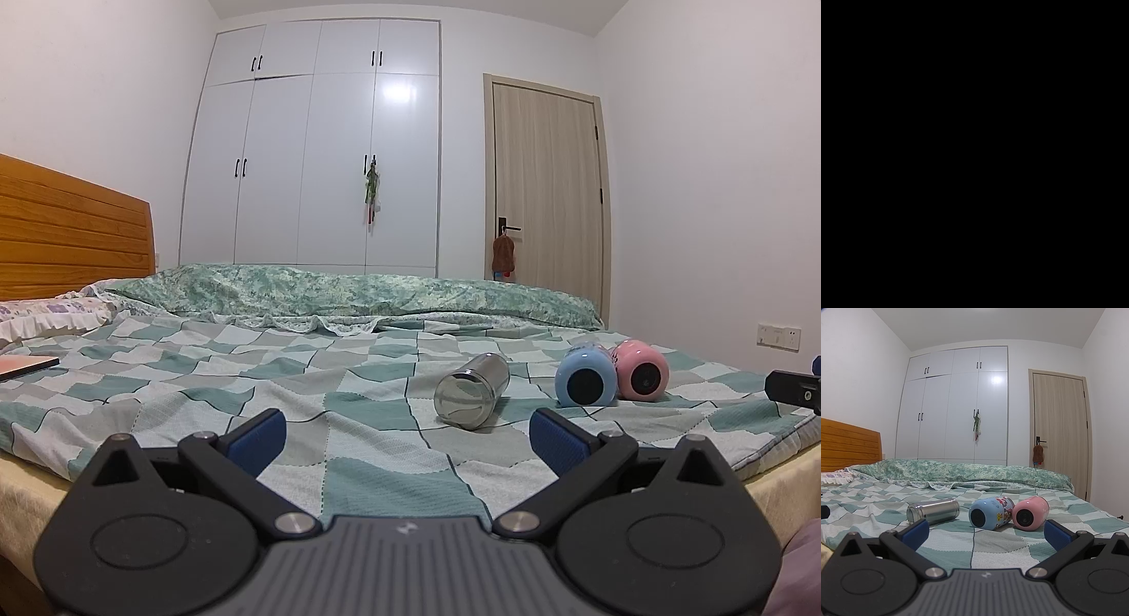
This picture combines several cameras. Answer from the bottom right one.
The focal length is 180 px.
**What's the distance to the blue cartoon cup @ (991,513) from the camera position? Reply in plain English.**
Roughly 1.3 feet from the viewpoint.

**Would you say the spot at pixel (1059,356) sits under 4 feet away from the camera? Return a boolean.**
False

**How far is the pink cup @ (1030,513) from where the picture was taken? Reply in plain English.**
The depth is 1.3 feet.

